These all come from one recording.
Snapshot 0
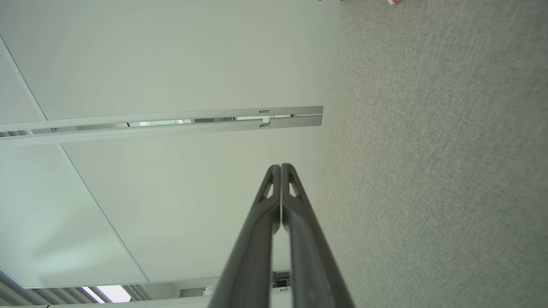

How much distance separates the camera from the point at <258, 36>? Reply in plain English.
Looks like 64.3 centimetres.
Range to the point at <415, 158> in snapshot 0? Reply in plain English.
The point at <415, 158> in snapshot 0 sits about 17.3 centimetres away.
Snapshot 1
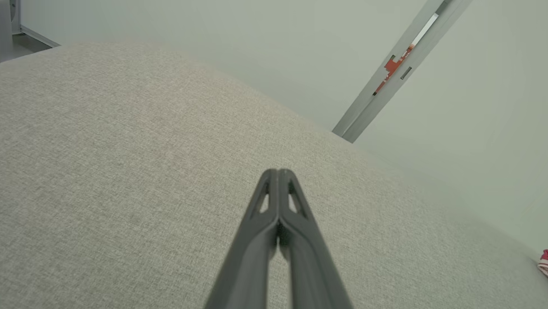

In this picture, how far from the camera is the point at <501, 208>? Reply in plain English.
It's 87.3 centimetres away.
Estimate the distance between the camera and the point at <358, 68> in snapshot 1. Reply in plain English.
It's roughly 71.7 centimetres from the lens.
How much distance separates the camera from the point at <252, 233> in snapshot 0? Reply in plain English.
Around 6.8 centimetres.
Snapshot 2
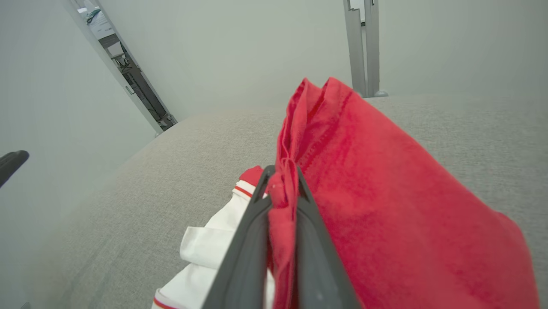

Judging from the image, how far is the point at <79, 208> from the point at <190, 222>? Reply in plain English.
Roughly 30.7 centimetres in a straight line.
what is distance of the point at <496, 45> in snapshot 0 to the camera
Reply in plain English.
Roughly 10.9 centimetres from the viewpoint.
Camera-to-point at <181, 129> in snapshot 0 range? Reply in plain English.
Estimated at 78.3 centimetres.
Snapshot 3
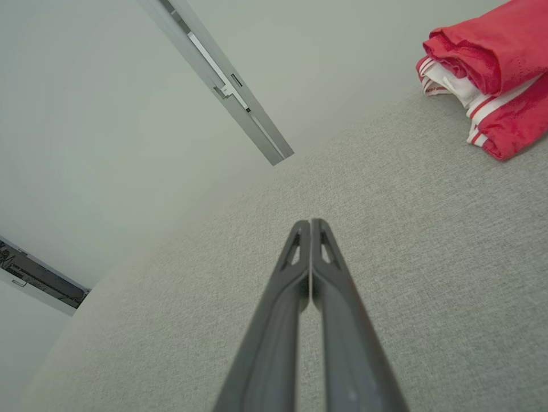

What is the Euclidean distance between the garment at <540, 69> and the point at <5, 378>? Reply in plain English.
Estimated: 123.2 centimetres.
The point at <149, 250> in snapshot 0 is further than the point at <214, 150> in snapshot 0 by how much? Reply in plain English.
Around 29.4 centimetres deeper.
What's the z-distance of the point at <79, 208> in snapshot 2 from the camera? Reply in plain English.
Around 39.9 centimetres.
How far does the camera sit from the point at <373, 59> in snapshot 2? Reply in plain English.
Close to 59.4 centimetres.
